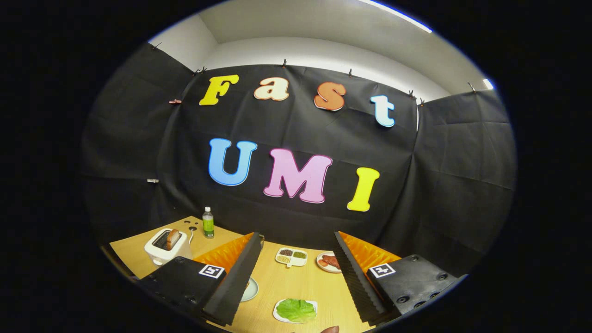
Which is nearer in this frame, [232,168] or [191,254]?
[191,254]

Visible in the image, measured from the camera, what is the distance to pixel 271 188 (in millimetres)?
857

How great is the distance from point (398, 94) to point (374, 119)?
1.386 ft

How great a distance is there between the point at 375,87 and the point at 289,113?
0.71 meters

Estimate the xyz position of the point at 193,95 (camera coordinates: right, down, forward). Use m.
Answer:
(-0.907, -0.746, 0.881)

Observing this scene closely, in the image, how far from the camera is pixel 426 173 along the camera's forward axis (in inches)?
28.99

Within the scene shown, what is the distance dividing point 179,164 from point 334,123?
1.14 meters

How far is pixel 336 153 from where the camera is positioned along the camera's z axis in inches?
33.95

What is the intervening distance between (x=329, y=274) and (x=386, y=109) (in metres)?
1.20

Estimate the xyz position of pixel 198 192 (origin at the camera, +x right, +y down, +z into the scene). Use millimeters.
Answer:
(-702, 158, 865)

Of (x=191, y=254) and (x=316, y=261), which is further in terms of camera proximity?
(x=316, y=261)

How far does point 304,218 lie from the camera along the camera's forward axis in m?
0.86

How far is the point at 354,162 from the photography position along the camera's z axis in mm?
862

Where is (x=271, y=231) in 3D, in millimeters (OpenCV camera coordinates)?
(-177, 420, 859)

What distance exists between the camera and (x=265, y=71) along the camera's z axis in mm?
880

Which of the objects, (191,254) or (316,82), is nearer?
(191,254)

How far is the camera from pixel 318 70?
0.87 meters

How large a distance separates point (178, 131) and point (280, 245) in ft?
3.97

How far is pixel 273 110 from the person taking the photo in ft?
2.84

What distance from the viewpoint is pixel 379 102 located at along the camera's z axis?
0.86 metres

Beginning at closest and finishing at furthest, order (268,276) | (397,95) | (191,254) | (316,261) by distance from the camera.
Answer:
(191,254) < (268,276) < (316,261) < (397,95)

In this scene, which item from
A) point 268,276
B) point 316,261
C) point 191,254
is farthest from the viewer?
point 316,261

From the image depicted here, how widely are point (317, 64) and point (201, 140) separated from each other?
111.9 centimetres
